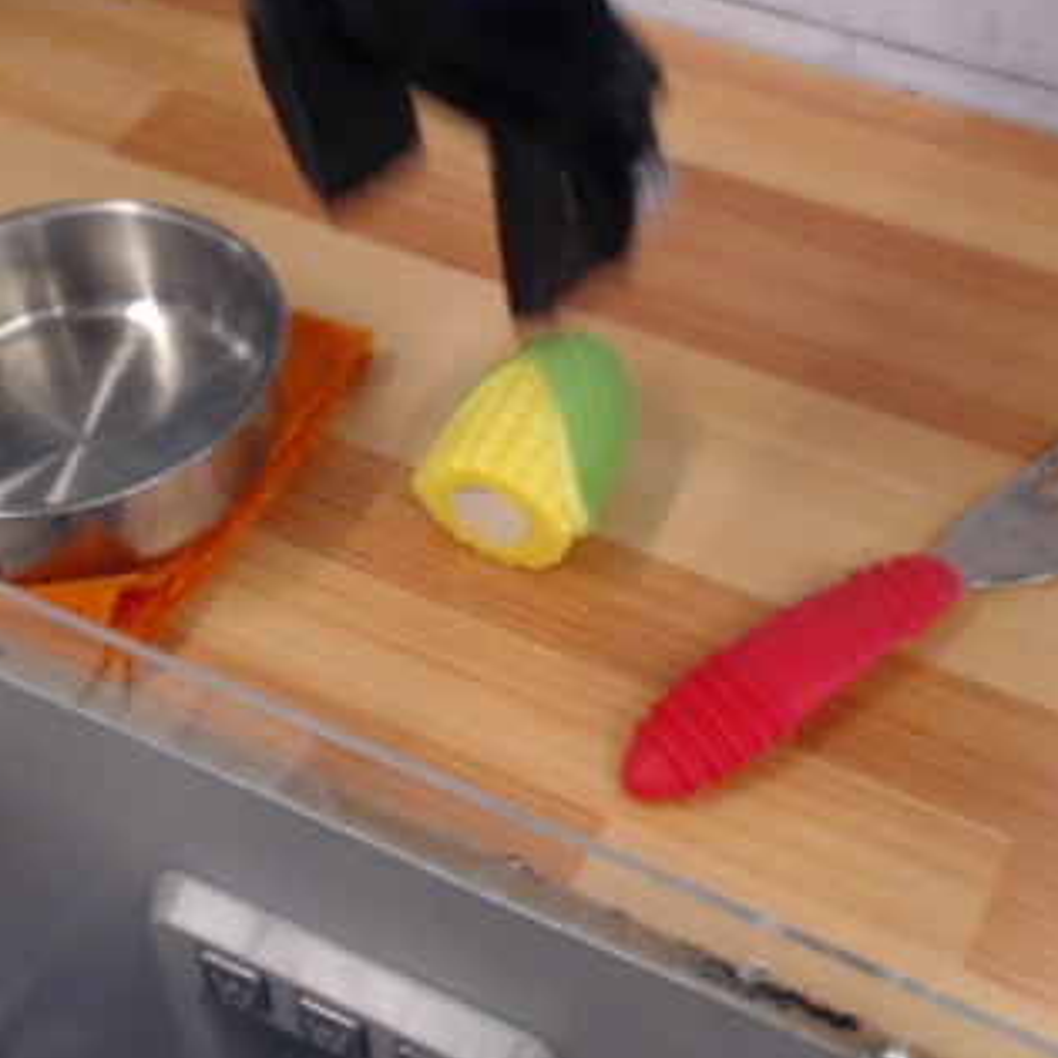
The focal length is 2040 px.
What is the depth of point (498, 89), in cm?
36.5
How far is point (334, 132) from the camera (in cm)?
40.4
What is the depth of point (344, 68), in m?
0.397
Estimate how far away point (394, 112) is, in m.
0.416
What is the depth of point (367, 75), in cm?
40.3
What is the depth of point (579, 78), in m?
0.338
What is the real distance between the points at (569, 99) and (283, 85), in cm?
7.0
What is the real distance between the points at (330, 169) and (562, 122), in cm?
7.5
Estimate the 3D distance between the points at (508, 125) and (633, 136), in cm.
2.9
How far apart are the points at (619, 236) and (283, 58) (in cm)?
7.2
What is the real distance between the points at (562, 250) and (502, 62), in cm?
3.8
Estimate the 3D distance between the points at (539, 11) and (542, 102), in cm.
1.5
